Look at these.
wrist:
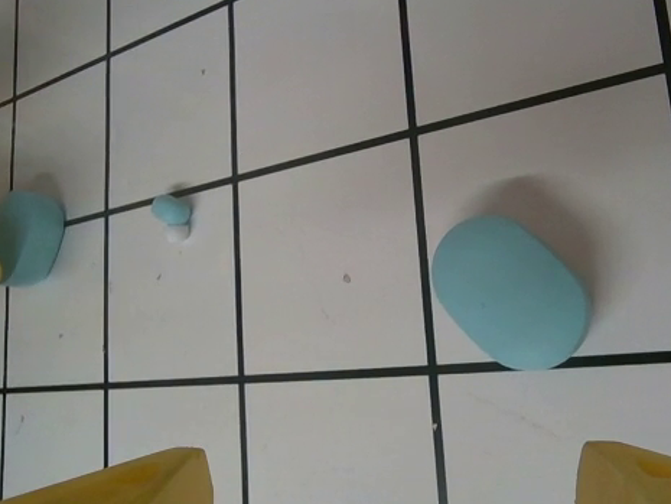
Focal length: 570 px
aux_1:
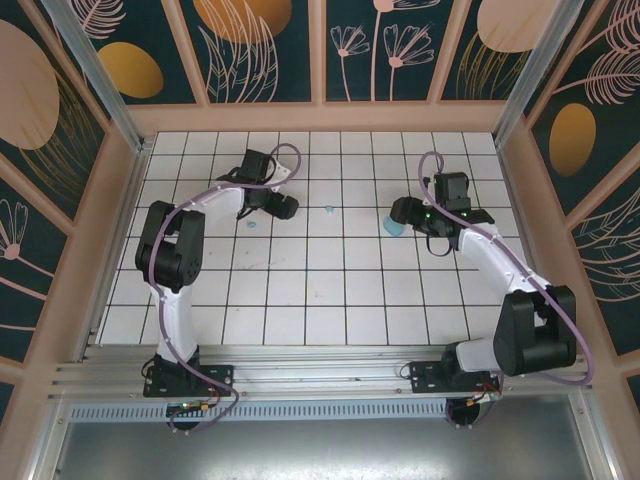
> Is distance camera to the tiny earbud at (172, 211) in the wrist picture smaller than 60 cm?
Yep
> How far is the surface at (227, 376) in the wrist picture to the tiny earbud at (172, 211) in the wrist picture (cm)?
8.9 cm
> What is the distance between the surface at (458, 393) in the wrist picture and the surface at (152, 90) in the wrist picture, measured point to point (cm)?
24.5 cm
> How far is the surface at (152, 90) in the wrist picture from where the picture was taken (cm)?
33.8 cm
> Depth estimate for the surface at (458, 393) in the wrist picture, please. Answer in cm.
21.8 cm
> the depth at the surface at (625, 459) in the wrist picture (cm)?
7.7 cm
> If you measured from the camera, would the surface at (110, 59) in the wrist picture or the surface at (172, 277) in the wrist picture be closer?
The surface at (172, 277) in the wrist picture
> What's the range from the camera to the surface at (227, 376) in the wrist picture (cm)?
28.2 cm
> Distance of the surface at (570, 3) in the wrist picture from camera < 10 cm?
Nope
